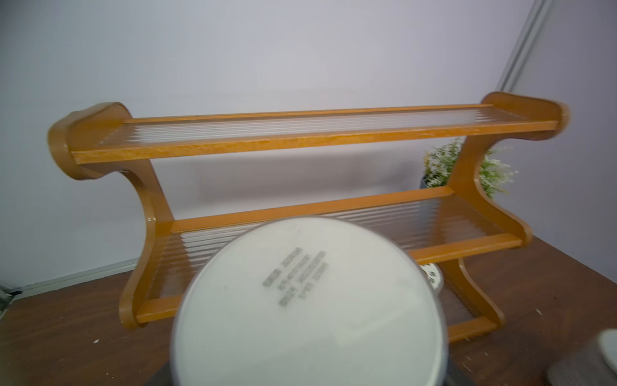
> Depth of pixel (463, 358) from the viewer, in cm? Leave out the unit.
32.4
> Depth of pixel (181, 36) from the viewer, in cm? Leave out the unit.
31.9
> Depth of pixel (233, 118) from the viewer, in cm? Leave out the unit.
23.3
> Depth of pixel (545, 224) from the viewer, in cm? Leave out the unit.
58.9
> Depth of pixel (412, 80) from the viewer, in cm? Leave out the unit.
49.4
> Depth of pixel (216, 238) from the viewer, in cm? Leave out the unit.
28.8
